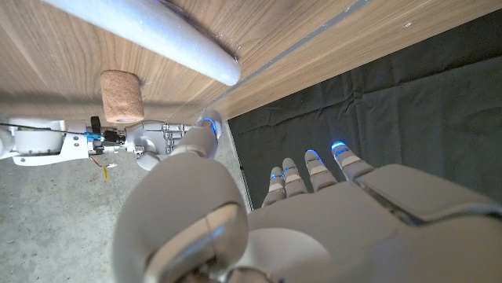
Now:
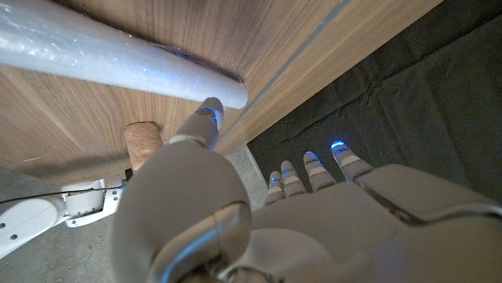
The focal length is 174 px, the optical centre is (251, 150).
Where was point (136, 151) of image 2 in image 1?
[111, 101]
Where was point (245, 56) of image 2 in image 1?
[245, 34]
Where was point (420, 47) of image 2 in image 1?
[400, 73]
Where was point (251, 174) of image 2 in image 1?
[226, 151]
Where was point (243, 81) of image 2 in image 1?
[238, 58]
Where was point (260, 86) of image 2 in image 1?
[254, 67]
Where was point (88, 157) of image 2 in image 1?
[50, 93]
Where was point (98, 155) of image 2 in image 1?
[63, 94]
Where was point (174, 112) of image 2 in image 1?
[160, 70]
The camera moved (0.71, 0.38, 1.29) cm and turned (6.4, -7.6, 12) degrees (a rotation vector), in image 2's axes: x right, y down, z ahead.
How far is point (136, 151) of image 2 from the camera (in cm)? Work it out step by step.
Same point in image 1: (111, 101)
Lens distortion: small
With the camera's turn undone = (111, 101) rotated by (-6.4, 7.6, -12) degrees = (143, 149)
Shift in x = 143 - 136 = 7 px, too small to triangulate
Depth by eye: about 31.5 cm
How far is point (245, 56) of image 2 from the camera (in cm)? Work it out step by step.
Same point in image 1: (245, 34)
Lens distortion: small, but non-square pixels can throw off triangulation
Depth by eye: about 26.4 cm
